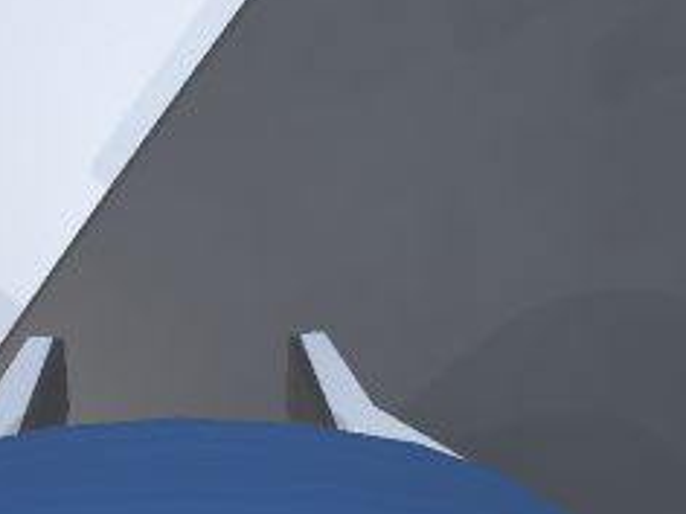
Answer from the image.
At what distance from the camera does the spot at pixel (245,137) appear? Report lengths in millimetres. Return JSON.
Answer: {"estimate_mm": 174}
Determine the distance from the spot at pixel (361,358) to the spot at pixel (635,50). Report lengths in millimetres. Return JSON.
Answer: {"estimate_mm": 106}
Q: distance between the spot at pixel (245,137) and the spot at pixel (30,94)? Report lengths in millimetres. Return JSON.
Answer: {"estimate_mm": 1086}
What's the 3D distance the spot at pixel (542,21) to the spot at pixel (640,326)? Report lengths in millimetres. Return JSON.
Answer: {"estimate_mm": 86}
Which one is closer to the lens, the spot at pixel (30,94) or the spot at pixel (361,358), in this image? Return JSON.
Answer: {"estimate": "spot at pixel (361,358)"}
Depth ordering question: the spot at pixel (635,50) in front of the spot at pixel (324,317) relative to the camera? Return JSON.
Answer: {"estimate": true}
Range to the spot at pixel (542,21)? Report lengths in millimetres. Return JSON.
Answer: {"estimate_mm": 160}
